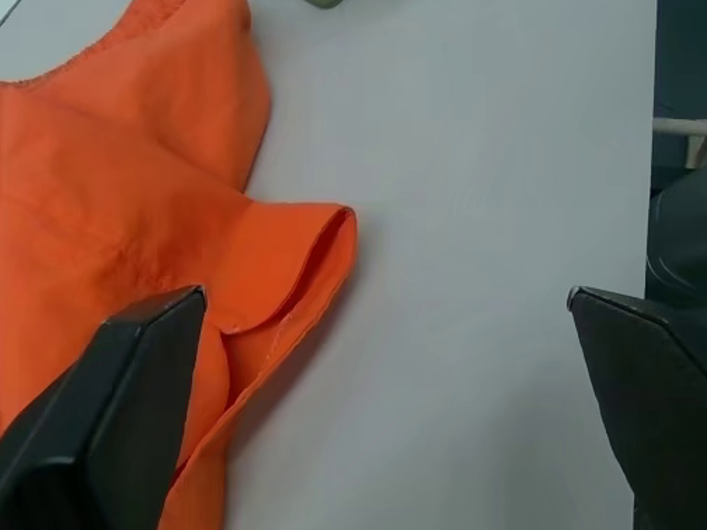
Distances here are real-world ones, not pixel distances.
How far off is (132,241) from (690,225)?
15.49 inches

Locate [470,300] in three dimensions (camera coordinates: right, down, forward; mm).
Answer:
(40, 12, 192)

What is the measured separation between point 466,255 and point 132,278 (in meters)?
0.118

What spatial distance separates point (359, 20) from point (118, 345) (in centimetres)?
25.4

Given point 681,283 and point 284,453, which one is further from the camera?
point 681,283

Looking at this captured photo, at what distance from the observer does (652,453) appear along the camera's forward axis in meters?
0.078

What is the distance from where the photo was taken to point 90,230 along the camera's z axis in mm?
188

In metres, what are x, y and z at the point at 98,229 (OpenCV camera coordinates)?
(-0.088, -0.012, 0.189)

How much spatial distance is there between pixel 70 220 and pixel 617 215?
0.192 meters

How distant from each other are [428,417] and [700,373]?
11.2 cm

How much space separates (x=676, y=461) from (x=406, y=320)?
0.123 metres

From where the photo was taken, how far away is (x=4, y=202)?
7.40 inches

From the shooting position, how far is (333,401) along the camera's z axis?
184 mm

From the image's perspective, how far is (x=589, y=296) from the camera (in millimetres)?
100

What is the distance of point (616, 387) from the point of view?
9.0 centimetres

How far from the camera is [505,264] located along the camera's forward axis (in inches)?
7.77

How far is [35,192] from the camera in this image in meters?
0.191

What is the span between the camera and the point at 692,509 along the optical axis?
0.069 metres

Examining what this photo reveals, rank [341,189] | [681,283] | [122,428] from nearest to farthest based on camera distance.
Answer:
[122,428]
[341,189]
[681,283]

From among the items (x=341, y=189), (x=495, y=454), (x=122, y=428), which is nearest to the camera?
(x=122, y=428)

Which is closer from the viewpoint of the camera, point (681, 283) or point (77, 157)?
point (77, 157)

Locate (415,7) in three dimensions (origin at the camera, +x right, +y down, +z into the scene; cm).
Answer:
(3.1, -12.8, 27.9)

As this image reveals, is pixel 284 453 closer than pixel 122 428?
No
